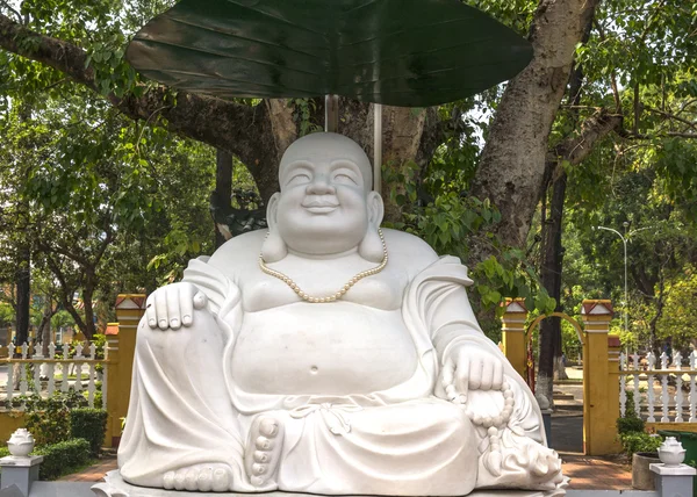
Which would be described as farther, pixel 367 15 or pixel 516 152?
pixel 516 152

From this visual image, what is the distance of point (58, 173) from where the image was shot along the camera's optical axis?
9.23 m

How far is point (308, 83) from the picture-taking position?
4582 millimetres

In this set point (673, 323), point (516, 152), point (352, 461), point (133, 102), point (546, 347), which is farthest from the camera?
point (673, 323)

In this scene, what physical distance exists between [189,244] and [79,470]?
12.6 feet

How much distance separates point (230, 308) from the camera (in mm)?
4180

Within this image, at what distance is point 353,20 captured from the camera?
3.67 m

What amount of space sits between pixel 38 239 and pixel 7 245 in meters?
1.05

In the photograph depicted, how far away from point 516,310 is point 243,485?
8.03m

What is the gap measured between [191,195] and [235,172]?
136 cm

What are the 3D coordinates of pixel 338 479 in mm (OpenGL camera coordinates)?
(-40, -923, -3482)

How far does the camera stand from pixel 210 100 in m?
8.13

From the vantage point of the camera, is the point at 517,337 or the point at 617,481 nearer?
the point at 617,481

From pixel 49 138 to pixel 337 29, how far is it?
42.7 ft

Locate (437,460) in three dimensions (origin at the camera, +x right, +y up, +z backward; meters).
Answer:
(0.35, -0.85, -3.47)

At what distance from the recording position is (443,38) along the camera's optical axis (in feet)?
12.9

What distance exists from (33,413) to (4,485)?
6.24 meters

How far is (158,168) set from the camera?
17094mm

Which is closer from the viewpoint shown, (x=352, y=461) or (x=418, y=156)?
(x=352, y=461)

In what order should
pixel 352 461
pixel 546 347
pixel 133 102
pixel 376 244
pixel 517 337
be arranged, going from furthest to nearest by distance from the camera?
pixel 546 347, pixel 517 337, pixel 133 102, pixel 376 244, pixel 352 461

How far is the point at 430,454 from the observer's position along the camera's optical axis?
11.4 feet

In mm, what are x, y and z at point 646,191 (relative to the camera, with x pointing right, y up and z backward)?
(7544, 1456, -22031)

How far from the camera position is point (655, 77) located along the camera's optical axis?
925 centimetres
